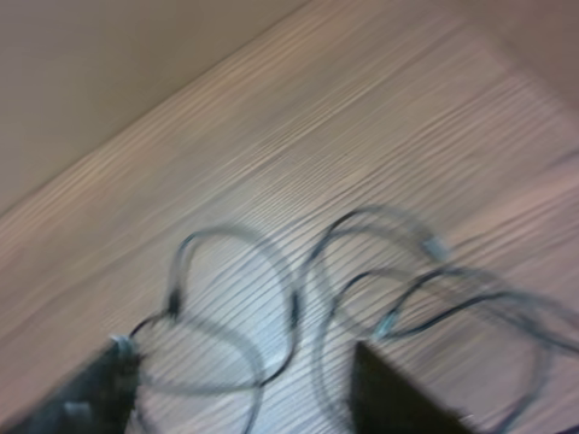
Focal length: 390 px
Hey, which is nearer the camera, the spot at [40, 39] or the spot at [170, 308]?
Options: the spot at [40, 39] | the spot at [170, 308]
the spot at [40, 39]
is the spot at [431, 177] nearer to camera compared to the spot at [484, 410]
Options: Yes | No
No
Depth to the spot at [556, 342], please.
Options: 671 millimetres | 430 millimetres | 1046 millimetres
430 millimetres
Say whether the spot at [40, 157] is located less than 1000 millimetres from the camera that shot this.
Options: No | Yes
Yes
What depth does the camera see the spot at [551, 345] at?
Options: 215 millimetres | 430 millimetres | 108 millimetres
430 millimetres
